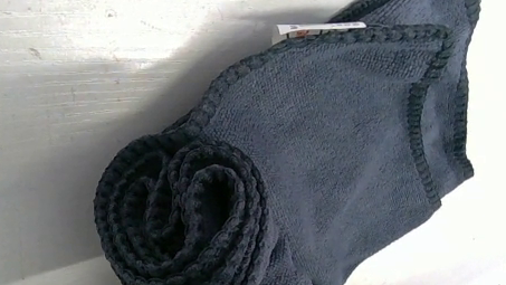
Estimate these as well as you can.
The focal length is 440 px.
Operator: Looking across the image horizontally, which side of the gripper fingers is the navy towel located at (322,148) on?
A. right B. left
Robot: A
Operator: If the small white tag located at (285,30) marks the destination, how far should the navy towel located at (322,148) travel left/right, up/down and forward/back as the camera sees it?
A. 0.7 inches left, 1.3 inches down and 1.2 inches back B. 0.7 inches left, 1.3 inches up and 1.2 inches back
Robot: B
